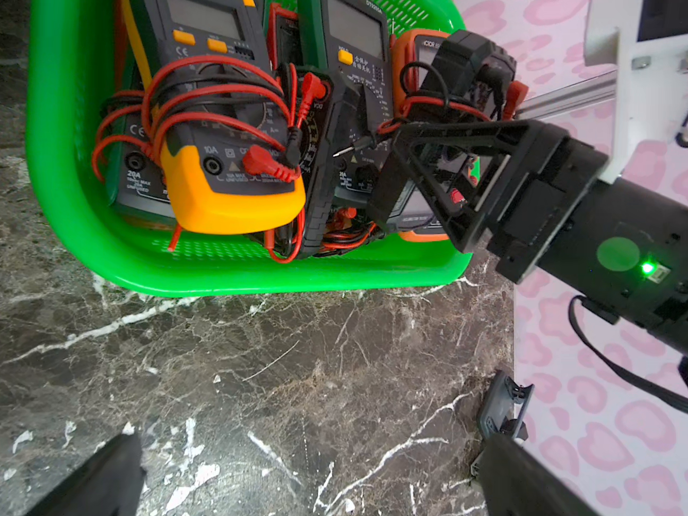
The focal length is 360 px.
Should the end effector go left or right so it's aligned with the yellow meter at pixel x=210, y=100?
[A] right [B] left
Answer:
B
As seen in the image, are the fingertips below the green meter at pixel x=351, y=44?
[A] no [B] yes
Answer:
B
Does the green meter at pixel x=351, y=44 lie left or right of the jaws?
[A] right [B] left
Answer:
A
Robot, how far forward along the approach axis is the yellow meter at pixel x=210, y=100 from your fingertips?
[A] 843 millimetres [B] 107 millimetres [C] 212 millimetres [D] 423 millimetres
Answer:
B
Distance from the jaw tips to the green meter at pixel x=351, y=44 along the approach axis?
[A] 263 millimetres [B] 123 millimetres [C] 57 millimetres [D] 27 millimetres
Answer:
A
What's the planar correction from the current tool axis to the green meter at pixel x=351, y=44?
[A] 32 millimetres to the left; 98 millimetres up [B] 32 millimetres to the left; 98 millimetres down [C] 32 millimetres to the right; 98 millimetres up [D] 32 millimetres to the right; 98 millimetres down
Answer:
C
